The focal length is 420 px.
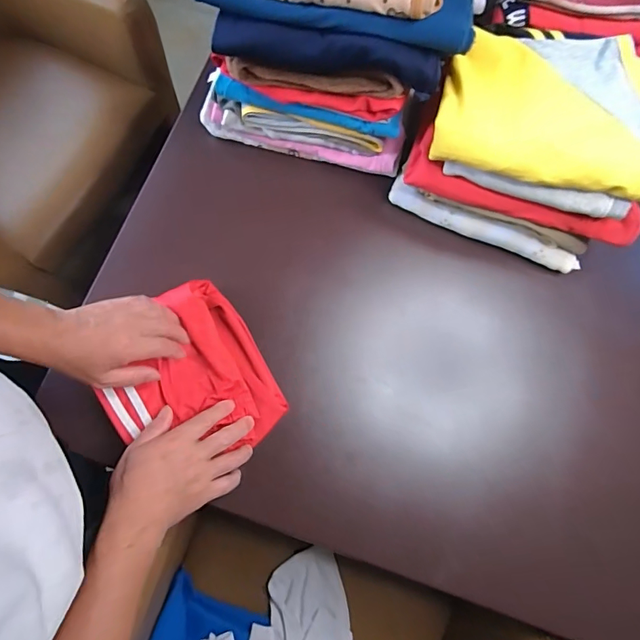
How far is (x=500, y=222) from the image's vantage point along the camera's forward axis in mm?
607

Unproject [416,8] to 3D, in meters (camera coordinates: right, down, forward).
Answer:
(0.099, -0.323, 0.422)

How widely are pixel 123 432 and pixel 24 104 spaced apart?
3.191 feet

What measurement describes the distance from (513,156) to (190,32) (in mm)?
1586

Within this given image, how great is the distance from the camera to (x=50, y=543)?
32.9 cm

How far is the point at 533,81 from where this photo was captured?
0.503 metres

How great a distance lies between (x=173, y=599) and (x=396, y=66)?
937 mm

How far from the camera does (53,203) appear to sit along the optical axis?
1.024m

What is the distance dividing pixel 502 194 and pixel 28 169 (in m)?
1.089

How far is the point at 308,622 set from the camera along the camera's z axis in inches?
32.34

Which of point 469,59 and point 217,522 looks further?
point 217,522

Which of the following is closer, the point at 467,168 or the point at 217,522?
the point at 467,168

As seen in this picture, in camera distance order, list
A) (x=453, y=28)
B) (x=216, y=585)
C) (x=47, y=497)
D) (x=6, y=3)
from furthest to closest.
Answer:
1. (x=6, y=3)
2. (x=216, y=585)
3. (x=453, y=28)
4. (x=47, y=497)

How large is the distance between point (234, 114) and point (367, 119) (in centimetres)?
19.7

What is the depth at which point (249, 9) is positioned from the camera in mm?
443

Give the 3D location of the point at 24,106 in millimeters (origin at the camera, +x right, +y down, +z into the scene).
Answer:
(-743, -539, 997)

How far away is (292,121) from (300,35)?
0.131 metres

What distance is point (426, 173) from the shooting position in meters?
0.568

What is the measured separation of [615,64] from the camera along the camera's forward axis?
495 millimetres

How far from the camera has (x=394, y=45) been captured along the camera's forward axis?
452 mm

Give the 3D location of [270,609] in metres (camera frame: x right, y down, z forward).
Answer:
(-0.094, 0.535, 0.820)

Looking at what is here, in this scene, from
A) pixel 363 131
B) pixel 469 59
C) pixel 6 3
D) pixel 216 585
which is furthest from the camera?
pixel 6 3
